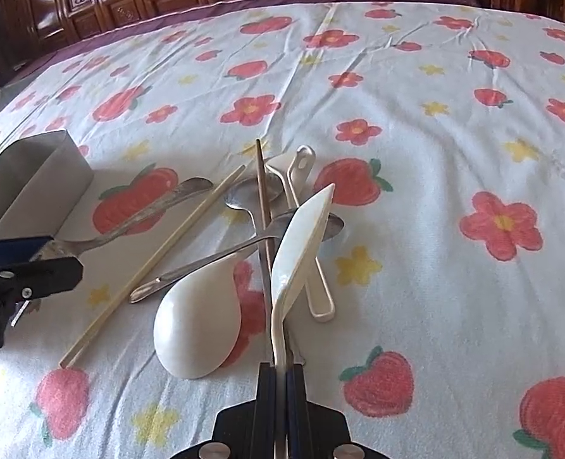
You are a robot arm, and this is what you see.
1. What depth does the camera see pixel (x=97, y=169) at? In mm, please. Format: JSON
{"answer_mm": 355}
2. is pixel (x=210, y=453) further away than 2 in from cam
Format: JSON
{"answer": true}
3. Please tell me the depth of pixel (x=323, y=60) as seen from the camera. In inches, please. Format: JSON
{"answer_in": 16.1}
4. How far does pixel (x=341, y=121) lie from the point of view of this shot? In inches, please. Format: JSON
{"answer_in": 12.5}
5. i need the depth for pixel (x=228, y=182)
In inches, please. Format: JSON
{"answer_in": 11.4}
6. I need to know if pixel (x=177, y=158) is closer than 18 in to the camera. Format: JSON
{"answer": true}
